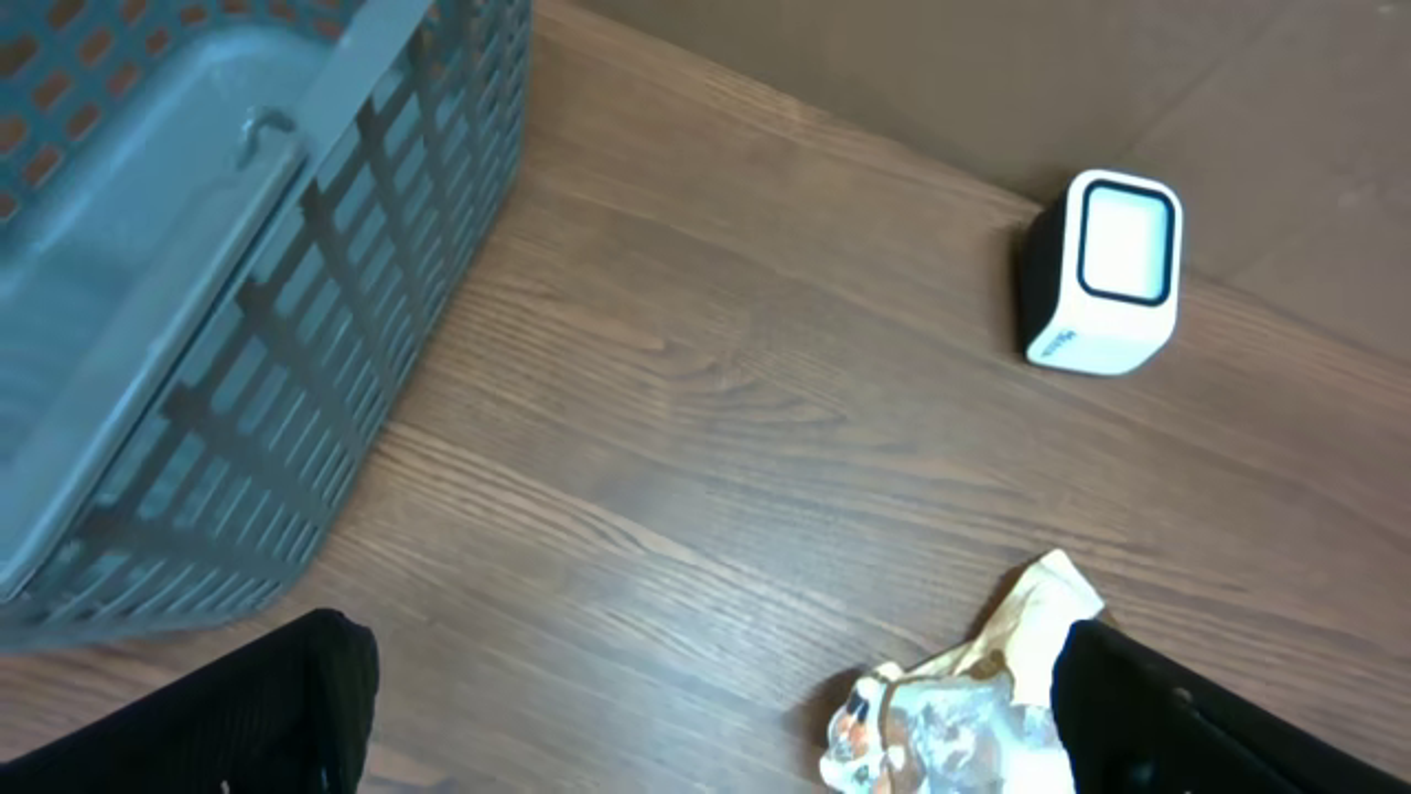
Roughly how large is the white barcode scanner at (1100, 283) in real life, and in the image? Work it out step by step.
Real size ≈ 14.4 cm
Opposite edges: (1100, 170), (1100, 373)
Apparent size = 373 - 170 = 203 px
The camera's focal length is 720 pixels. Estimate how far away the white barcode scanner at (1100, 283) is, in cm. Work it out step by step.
Depth = focal length × real size / apparent size = 720 × 14.4 / 203 = 51.1 cm
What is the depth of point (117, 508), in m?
0.190
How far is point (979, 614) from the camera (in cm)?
46.0
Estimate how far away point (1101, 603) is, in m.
0.461
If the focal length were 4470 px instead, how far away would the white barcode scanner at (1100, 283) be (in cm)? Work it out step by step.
Depth = focal length × real size / apparent size = 4470 × 14.4 / 203 = 317.1 cm
